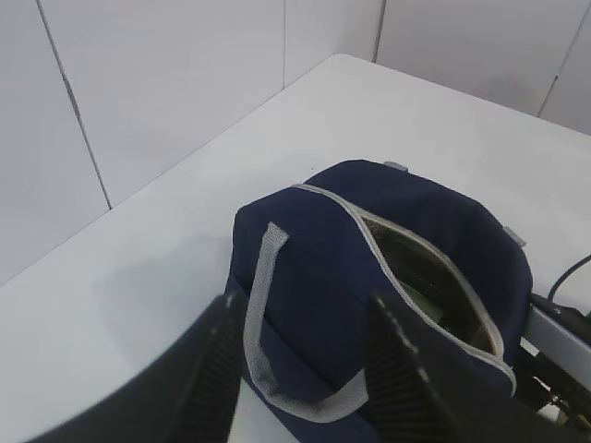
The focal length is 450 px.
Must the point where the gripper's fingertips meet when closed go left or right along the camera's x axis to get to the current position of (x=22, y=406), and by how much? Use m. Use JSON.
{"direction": "left", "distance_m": 0.258}

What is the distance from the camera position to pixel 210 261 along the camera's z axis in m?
0.56

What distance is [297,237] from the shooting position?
0.30 metres

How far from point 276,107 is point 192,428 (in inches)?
30.63

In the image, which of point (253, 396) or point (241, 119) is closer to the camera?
point (253, 396)

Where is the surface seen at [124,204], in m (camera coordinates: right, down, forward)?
(-0.236, -0.003, 0.629)

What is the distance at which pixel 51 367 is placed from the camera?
0.46m

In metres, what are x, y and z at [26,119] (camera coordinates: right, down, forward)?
(-0.272, -0.088, 0.464)

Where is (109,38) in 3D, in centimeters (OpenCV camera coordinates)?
(-20.3, -18.4, 50.0)

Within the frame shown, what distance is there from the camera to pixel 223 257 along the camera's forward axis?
56.9 cm

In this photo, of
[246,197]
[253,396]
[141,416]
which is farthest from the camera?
[246,197]

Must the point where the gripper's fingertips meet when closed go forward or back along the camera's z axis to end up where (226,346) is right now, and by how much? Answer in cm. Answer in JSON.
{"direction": "back", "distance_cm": 2.3}

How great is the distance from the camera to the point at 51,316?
50.1cm

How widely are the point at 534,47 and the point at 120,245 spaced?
33.11 inches

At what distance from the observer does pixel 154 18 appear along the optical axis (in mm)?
537

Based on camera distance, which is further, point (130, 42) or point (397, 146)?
point (397, 146)

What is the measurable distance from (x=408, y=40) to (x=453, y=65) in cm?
11.8

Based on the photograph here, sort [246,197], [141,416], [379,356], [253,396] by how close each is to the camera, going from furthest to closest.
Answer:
[246,197]
[253,396]
[379,356]
[141,416]

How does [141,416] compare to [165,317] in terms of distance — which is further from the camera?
[165,317]

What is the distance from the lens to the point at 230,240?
1.936ft

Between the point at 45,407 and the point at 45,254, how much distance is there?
0.20 meters

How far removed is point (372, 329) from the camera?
108 millimetres

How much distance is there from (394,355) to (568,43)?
3.194ft

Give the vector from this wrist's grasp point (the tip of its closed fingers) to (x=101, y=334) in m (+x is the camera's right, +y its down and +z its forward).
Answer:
(-0.209, 0.104, 0.367)

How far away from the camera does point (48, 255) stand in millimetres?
562

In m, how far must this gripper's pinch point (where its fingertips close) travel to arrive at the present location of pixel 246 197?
0.54

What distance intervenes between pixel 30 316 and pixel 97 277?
77 mm
